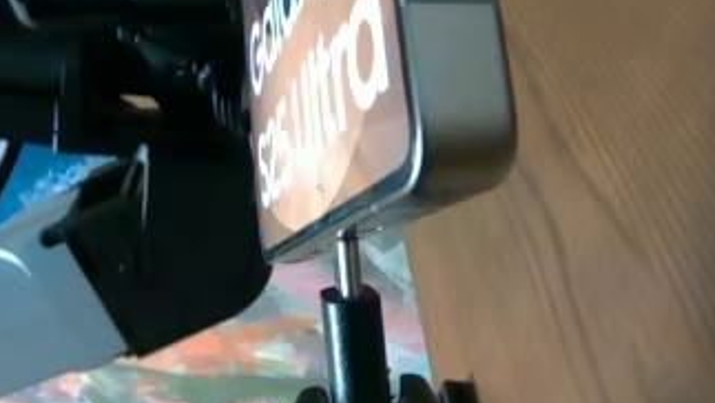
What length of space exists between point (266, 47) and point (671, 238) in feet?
0.959

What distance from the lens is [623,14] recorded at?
0.416 metres

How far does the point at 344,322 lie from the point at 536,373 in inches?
15.44

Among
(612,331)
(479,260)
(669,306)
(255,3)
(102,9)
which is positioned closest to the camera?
(255,3)

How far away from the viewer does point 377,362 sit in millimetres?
90

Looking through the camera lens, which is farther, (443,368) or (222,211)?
(443,368)

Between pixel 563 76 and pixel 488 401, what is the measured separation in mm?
231

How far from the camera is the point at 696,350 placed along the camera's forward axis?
0.323 m

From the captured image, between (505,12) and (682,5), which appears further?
(505,12)

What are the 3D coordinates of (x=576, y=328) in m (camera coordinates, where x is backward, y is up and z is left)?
(-0.417, -0.073, -0.125)

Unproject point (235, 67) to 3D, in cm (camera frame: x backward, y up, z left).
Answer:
(-18.9, 3.6, 3.2)

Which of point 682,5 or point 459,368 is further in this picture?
point 459,368

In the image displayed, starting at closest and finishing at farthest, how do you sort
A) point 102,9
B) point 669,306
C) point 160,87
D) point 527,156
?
1. point 102,9
2. point 160,87
3. point 669,306
4. point 527,156

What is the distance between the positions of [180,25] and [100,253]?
11.0cm

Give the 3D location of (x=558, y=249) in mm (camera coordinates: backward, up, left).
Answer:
(-448, -29, -124)

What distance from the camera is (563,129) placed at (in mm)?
466

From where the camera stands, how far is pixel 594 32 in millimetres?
446

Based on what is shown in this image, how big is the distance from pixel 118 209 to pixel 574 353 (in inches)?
11.11

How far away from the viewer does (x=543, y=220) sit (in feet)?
1.559

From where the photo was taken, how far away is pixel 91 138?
24.4cm

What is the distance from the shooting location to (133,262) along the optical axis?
245 millimetres

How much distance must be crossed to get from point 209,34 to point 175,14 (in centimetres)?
1.2

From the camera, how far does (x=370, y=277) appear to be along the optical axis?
38.94 inches
